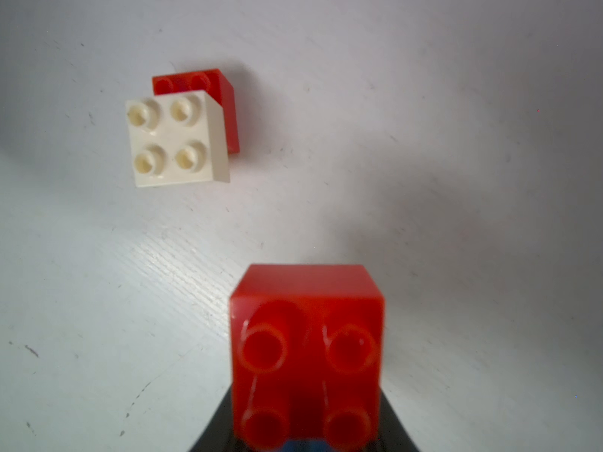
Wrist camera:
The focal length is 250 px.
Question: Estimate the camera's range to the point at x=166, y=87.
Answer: It's about 10.8 cm away.

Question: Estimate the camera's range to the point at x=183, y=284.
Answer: It's about 14.0 cm away.

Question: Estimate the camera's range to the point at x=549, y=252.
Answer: It's about 13.2 cm away.

